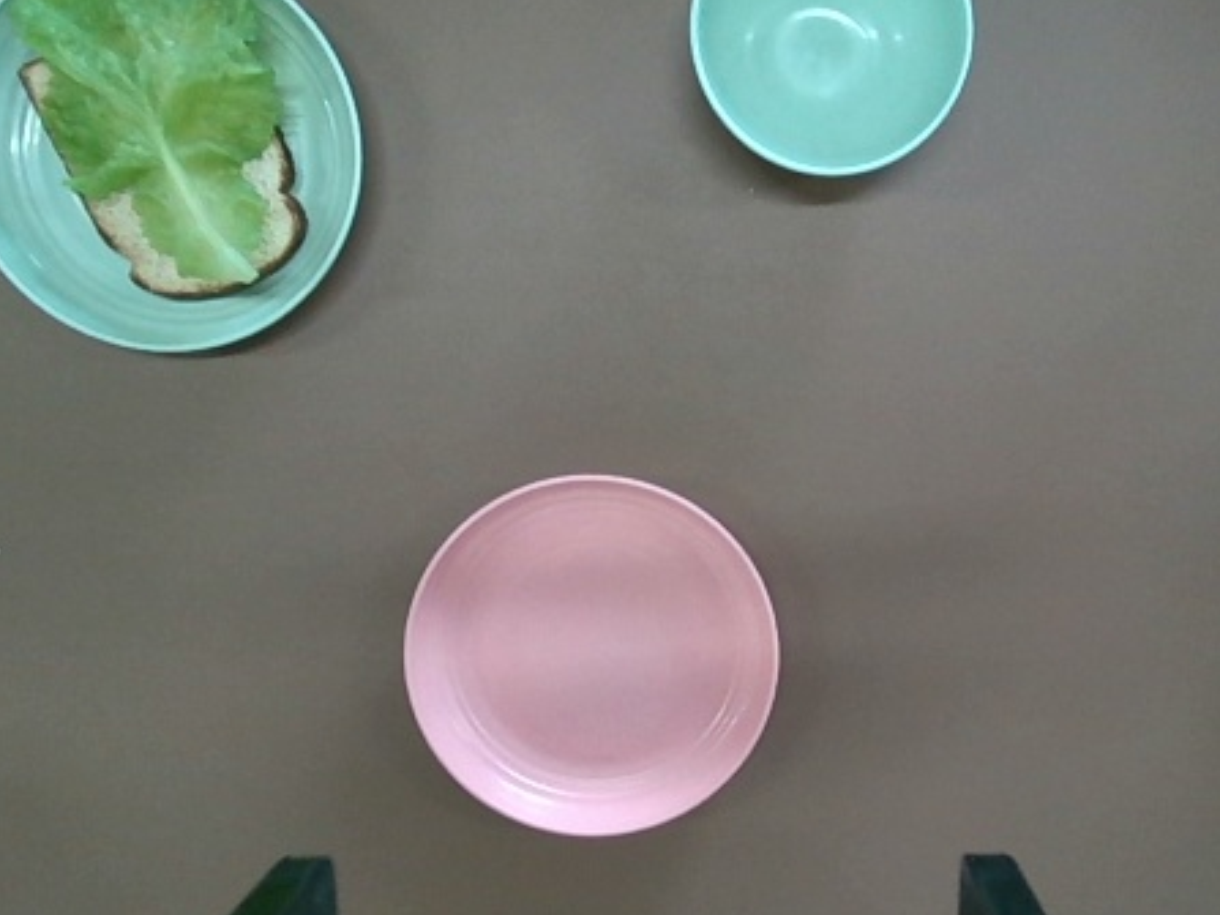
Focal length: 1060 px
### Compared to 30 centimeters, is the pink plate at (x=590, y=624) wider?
no

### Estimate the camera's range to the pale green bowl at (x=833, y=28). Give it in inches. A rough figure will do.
21 inches

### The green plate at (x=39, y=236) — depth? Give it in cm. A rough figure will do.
54 centimeters

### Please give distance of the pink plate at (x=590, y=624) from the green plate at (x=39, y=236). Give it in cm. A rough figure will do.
35 centimeters

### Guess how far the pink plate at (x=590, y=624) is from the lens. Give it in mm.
585 millimeters

